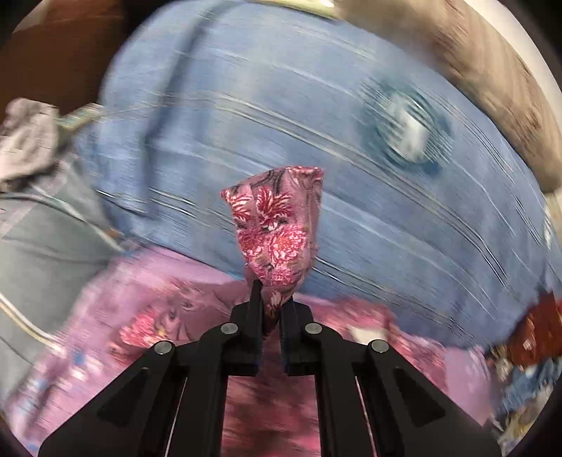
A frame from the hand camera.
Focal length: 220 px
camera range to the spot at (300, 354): 2.7 inches.
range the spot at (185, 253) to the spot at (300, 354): 10.7 inches.
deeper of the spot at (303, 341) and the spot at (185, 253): The spot at (185, 253).
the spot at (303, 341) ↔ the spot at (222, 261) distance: 9.5 inches.
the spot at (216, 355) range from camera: 2.4 inches.
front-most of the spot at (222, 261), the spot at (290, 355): The spot at (290, 355).
